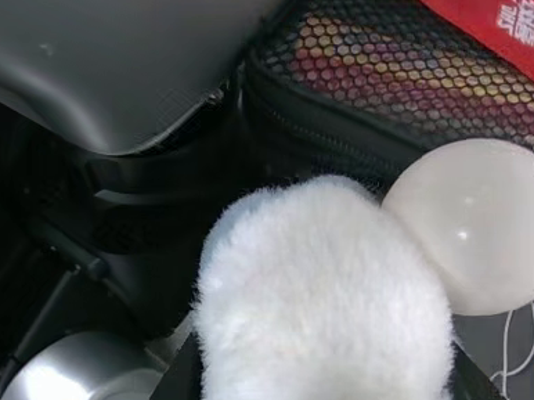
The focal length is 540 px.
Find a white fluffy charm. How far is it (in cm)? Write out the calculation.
Location: (329, 353)
Endpoints: (202, 393), (453, 363)
Span in pixels = sqrt((453 - 202)^2 + (393 - 363)^2) = 253 px
Physical span: about 3.3 cm
Depth = focal length * physical span / span in pixels = 540 * 3.3 / 253 = 7.0 cm
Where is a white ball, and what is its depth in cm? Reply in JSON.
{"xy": [482, 223], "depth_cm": 8.3}
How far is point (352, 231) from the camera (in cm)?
7.3
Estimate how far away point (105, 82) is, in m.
0.128
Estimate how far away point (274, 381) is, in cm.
6.4
